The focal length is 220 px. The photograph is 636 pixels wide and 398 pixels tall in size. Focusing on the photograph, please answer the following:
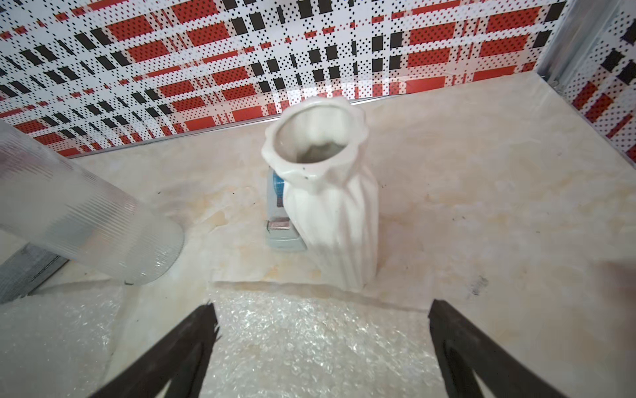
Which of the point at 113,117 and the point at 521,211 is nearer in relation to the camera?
the point at 521,211

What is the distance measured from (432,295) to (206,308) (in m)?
0.212

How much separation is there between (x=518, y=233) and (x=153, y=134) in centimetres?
67.9

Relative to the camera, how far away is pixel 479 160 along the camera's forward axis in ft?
0.993

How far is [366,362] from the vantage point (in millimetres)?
204

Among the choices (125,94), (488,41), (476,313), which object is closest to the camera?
(476,313)

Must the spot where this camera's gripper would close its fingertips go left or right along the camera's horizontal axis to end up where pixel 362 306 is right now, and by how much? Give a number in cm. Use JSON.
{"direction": "right", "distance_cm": 4.4}

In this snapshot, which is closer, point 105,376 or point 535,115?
point 105,376

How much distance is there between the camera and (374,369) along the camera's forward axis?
0.200 metres

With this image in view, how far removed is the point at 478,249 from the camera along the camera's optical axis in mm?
239

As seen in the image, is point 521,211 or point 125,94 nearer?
point 521,211

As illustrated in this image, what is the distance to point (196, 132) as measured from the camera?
498mm

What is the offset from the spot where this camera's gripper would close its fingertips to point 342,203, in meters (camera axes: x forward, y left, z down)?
(0.022, -0.012, -0.047)

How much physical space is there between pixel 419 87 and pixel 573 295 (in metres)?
0.355

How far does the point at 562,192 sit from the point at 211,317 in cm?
36.8

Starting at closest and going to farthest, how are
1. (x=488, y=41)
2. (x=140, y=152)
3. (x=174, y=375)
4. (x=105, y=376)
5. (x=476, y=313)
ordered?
(x=174, y=375) < (x=476, y=313) < (x=105, y=376) < (x=488, y=41) < (x=140, y=152)

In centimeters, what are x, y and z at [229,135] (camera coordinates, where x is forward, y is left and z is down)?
(46.6, 18.8, -11.9)

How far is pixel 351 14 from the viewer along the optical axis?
34.6 centimetres

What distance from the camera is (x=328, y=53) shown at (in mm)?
389

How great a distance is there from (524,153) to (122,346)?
21.45 inches

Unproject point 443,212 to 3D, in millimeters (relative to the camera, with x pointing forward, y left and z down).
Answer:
(270, -151, 19)

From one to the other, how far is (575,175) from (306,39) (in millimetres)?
408

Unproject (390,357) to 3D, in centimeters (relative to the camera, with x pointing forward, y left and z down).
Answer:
(20.2, -6.5, 13.6)

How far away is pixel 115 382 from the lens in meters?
0.063

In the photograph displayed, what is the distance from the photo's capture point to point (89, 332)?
27.3 centimetres

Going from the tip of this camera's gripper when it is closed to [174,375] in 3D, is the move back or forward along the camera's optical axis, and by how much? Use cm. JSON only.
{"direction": "back", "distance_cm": 2.1}

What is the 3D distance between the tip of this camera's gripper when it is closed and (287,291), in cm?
17.0
